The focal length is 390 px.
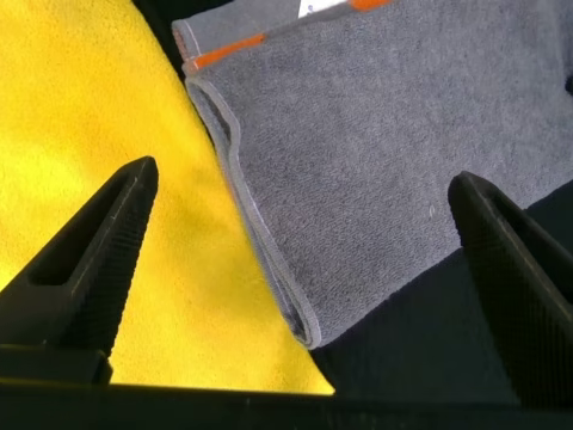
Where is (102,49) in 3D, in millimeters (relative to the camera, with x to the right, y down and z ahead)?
(-91, -81, 183)

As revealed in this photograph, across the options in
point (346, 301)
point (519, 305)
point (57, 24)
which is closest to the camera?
point (519, 305)

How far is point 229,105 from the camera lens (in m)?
0.195

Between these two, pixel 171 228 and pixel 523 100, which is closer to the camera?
pixel 171 228

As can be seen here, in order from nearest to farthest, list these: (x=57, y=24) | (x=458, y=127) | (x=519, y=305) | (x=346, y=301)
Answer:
1. (x=519, y=305)
2. (x=57, y=24)
3. (x=346, y=301)
4. (x=458, y=127)

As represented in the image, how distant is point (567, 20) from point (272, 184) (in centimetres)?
27.1

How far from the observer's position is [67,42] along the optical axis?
0.177 m

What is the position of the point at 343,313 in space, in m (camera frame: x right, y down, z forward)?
(0.032, 0.056, 0.222)

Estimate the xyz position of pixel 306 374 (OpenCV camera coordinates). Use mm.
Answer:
(11, 95, 231)

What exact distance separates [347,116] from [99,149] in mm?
141

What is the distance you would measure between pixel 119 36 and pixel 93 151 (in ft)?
0.191

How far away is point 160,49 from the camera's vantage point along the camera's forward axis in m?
0.193

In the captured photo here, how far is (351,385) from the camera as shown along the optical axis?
0.255m

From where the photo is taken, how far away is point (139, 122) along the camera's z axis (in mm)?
192

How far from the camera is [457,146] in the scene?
0.270 metres

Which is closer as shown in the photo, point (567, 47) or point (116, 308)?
point (116, 308)

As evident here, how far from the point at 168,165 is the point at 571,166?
310mm

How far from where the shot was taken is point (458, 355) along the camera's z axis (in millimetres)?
290

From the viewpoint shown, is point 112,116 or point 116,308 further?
point 112,116

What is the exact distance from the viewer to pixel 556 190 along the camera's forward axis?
0.317m

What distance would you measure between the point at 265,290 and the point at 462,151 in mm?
166

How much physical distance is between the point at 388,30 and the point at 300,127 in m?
0.089

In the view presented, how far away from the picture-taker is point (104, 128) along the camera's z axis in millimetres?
185
